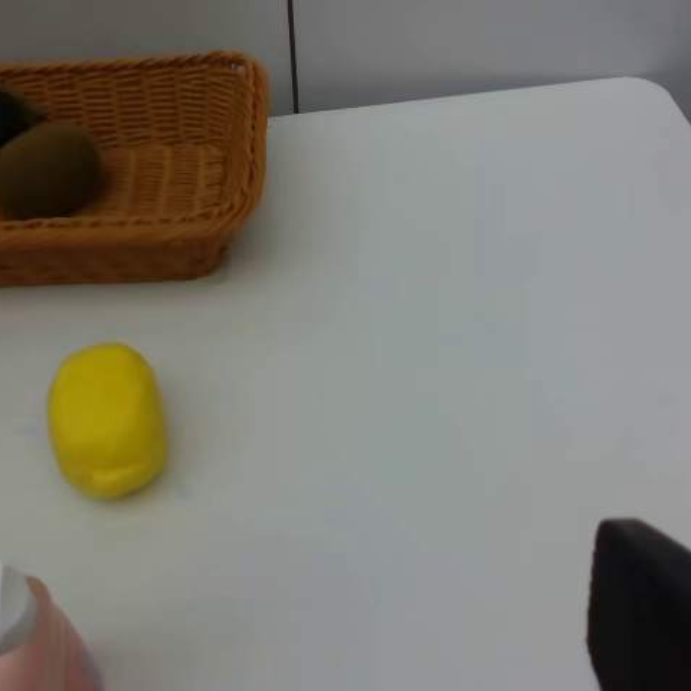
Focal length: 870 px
the yellow lemon at pixel (105, 421), width
Answer in cm. -> 5.4
If you stretched a string from the bottle at pixel (35, 651) straight to the yellow lemon at pixel (105, 421), how long would it be (cm)? -> 12.7
Find the distance between the yellow lemon at pixel (105, 421) and the camera. Answer in cm. -> 41.0
